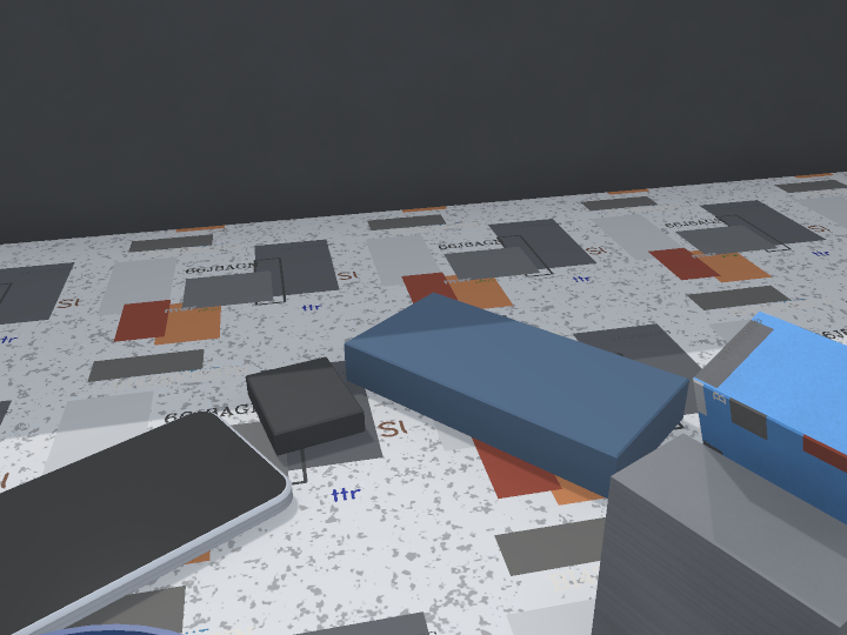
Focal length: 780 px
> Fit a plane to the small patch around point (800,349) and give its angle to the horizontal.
approximately 23 degrees
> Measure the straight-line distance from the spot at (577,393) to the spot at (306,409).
approximately 12 cm
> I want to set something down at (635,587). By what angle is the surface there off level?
approximately 90 degrees
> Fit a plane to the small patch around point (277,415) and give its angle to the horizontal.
approximately 0 degrees
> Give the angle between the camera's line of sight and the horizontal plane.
approximately 28 degrees
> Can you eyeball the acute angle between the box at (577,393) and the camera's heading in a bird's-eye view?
approximately 51 degrees
